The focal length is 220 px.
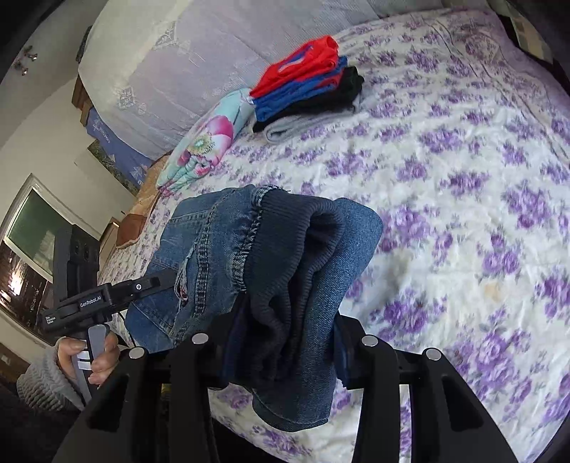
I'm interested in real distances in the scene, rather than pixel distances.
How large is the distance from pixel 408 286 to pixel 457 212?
0.094 meters

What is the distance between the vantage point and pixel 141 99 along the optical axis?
0.768 m

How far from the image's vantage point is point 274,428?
0.155 m

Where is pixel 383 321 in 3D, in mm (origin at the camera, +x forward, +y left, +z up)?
(166, -83, -68)

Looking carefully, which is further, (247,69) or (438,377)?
(247,69)

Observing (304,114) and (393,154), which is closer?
(393,154)

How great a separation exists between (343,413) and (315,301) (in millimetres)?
118

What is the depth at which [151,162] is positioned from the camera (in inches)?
48.51

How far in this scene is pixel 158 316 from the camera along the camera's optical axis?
0.570 ft

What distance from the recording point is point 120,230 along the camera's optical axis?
887mm

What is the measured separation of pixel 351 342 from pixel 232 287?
0.075m

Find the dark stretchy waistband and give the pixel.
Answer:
[285,256]

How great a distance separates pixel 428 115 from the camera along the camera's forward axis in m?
0.262

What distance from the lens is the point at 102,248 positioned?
1328mm

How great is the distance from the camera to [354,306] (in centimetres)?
19.0

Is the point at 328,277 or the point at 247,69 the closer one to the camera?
the point at 328,277

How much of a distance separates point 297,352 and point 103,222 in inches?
80.25

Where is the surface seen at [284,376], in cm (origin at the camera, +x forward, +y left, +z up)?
(9.7, 0.1, -6.9)
